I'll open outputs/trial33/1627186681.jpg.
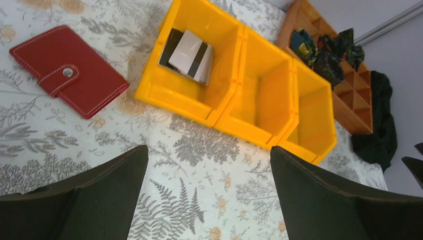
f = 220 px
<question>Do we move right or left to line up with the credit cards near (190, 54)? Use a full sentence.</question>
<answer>The lateral correction needed for the credit cards near (190, 54) is to the left.</answer>
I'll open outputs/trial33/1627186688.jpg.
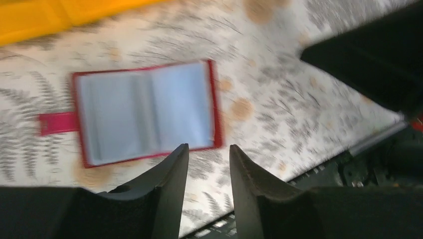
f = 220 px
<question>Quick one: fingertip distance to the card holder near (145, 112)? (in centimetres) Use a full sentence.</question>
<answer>Measured from the fingertips, the card holder near (145, 112) is 11.7 cm away.</answer>
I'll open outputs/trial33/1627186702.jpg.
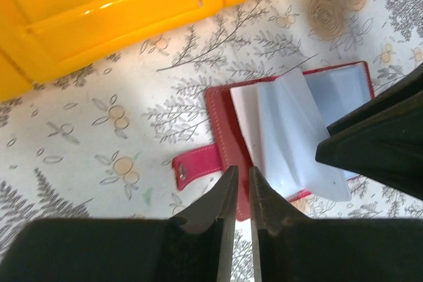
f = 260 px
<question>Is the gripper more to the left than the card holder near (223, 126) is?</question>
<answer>no</answer>
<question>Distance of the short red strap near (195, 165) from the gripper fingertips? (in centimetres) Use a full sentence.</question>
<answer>The separation between the fingertips and the short red strap near (195, 165) measures 5.8 cm.</answer>
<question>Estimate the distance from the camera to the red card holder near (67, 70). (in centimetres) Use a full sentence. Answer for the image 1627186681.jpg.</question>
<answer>As far as I can tell, the red card holder near (67, 70) is 24.6 cm from the camera.</answer>
